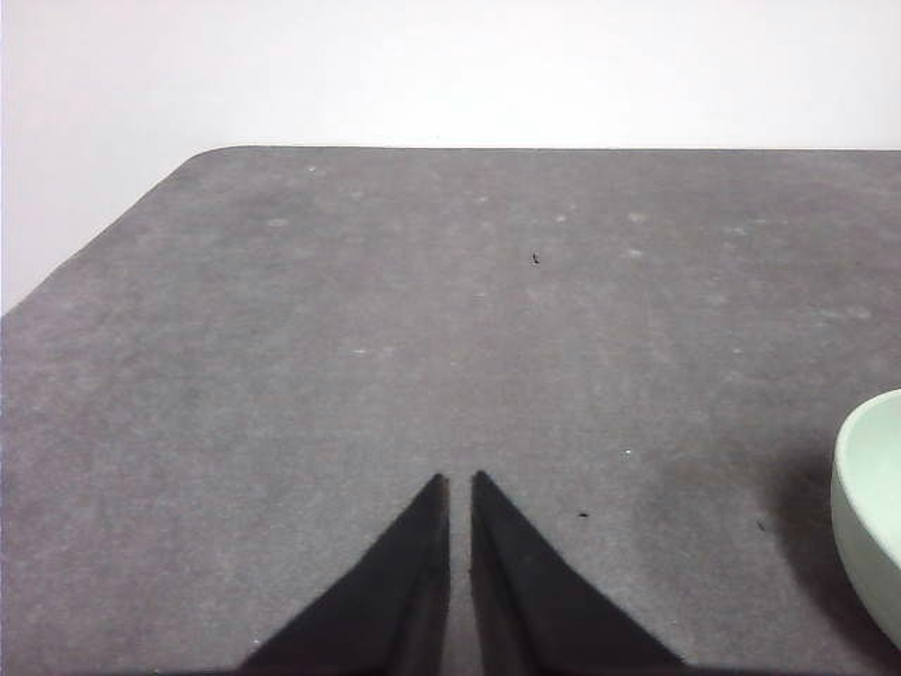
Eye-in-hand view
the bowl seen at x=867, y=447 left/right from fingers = 152 mm to the right
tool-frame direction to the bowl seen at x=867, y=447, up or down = down
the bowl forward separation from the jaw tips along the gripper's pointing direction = 107 mm
